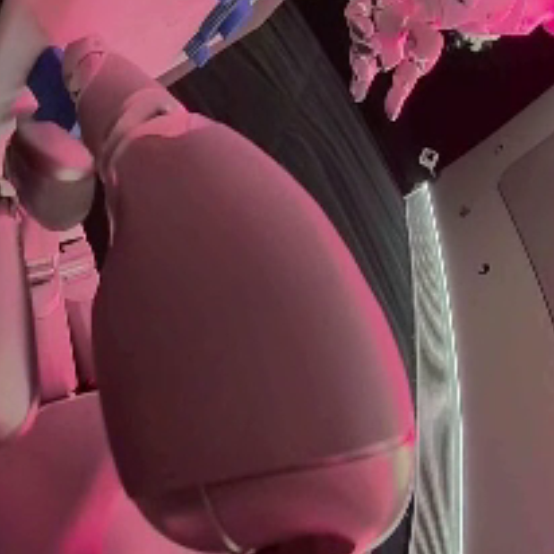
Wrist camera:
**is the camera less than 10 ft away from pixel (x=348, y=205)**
yes

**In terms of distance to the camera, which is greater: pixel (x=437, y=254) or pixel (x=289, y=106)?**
pixel (x=437, y=254)

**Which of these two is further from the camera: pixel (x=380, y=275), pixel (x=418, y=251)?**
pixel (x=418, y=251)

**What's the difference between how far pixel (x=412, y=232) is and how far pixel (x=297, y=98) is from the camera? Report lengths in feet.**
~4 ft

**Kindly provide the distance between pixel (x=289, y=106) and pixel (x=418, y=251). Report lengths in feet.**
~5 ft

